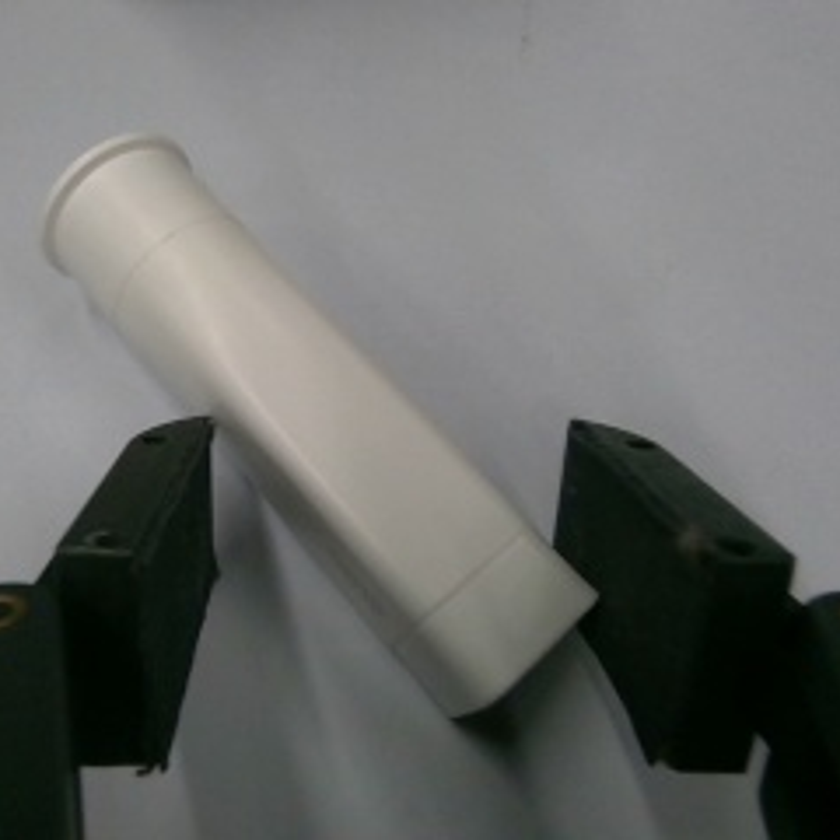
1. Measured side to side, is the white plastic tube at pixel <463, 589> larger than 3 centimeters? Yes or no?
no
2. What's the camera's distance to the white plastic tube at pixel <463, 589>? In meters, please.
approximately 0.080 meters
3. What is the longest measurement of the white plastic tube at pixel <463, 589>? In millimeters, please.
approximately 80 millimeters
